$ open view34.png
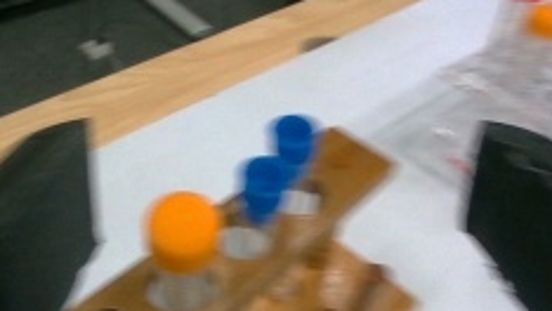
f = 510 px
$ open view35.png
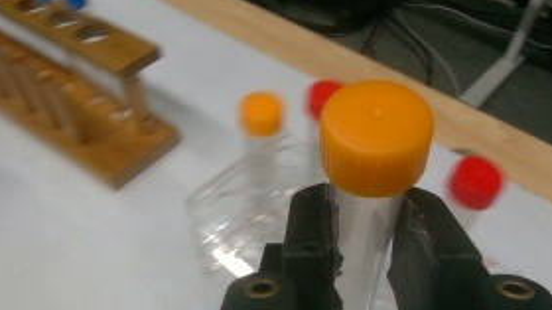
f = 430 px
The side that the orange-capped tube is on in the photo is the right.
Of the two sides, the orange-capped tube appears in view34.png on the left.
